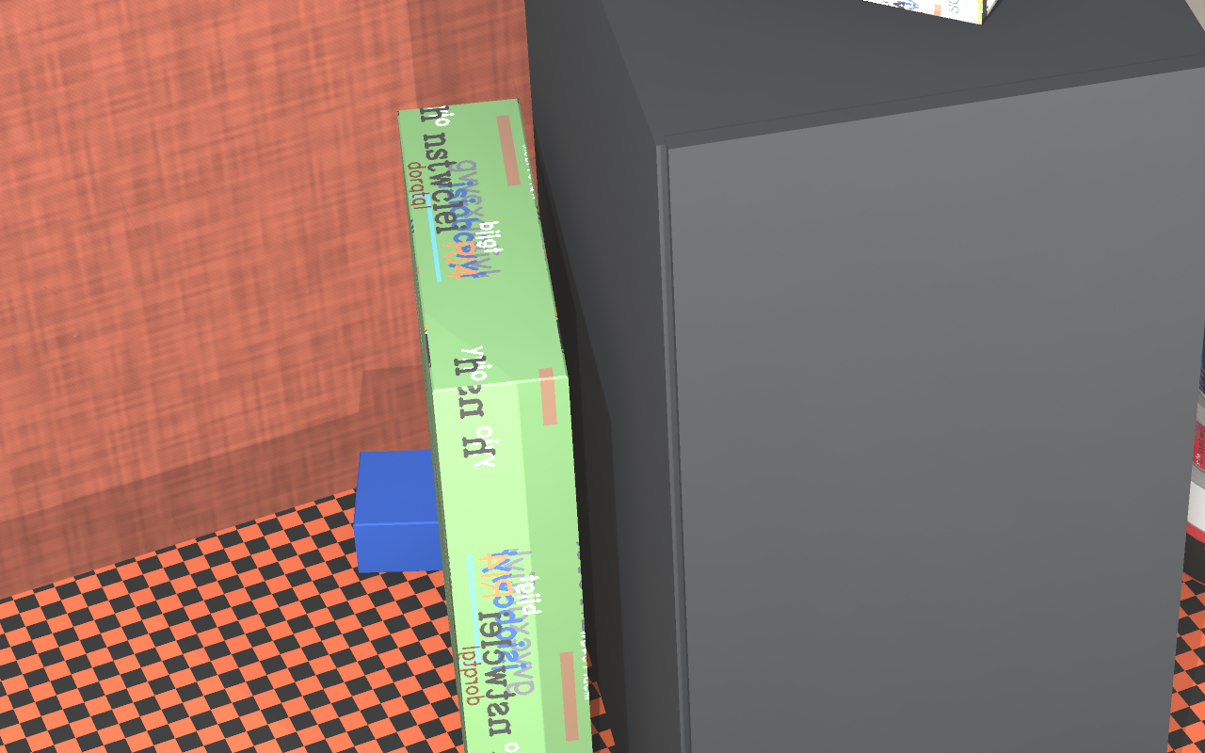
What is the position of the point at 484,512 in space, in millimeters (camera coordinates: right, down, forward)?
(-47, 54, 1343)

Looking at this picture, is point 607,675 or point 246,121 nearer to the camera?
point 607,675

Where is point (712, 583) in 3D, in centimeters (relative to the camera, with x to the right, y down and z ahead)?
(4.2, 7.8, 127.2)

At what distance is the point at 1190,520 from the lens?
1594mm

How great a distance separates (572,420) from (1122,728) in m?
0.295

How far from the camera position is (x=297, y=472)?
2016 millimetres

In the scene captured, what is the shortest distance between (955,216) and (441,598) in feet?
1.707

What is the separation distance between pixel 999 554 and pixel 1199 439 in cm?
30.0

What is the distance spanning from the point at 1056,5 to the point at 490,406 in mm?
274

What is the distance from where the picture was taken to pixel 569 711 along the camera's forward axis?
1.418m

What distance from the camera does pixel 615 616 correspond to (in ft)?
4.835

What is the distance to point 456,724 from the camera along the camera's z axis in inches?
61.73

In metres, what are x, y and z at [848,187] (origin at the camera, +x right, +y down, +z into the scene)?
(0.086, -0.066, 1.168)

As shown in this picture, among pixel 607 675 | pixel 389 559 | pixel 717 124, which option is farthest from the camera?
pixel 389 559

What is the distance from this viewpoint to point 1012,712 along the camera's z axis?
1.349m

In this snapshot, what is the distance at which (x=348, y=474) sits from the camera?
2.034m

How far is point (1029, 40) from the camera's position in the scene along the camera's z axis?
1.186 m

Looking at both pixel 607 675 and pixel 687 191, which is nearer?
pixel 687 191

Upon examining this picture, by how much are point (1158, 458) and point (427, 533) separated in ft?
1.528

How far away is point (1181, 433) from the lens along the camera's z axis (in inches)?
50.11

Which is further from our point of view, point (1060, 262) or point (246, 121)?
point (246, 121)

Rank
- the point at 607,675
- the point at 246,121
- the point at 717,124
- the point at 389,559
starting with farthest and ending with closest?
the point at 246,121, the point at 389,559, the point at 607,675, the point at 717,124

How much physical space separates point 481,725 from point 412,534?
23.3 centimetres
